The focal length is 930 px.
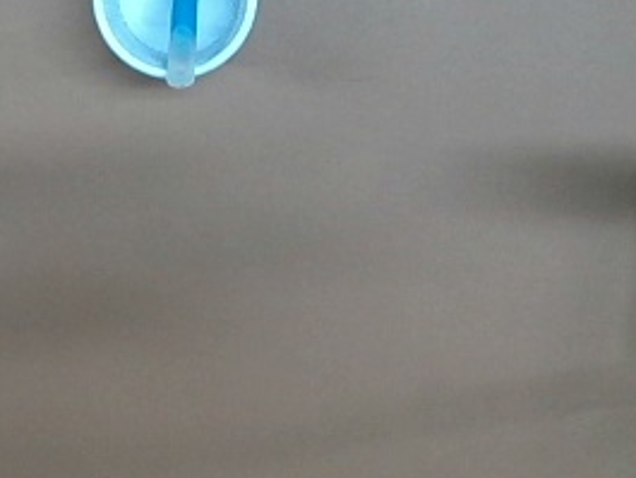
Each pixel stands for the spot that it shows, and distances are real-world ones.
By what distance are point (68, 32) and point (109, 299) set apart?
184mm

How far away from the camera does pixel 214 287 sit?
642 millimetres

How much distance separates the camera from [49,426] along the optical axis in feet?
2.151

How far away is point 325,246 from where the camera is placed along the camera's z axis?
2.109 feet

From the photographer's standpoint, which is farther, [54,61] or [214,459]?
[214,459]

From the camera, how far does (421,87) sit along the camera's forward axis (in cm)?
62.3

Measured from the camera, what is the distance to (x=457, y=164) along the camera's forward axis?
0.638m

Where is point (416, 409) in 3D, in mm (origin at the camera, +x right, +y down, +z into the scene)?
(67, 120, 679)

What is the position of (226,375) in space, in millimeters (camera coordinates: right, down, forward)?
(-65, 97, 659)

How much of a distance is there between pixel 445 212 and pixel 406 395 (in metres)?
0.133

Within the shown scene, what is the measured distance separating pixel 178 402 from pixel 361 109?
0.242m

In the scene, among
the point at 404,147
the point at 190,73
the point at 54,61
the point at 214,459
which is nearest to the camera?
the point at 190,73

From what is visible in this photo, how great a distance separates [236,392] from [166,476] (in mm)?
83

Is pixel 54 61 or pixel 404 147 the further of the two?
pixel 404 147

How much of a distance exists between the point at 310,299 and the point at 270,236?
53 mm

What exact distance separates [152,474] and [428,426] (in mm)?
201

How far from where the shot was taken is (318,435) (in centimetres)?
67.7

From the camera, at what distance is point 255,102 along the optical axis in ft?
2.014

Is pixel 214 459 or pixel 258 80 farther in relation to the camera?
pixel 214 459

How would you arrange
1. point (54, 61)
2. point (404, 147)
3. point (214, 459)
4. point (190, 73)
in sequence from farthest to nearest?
point (214, 459) > point (404, 147) > point (54, 61) > point (190, 73)

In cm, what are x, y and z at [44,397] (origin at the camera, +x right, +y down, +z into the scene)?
(-19.6, 11.4, 65.0)

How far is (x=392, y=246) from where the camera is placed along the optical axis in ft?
2.124

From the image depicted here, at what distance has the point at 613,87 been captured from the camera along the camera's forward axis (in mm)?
636
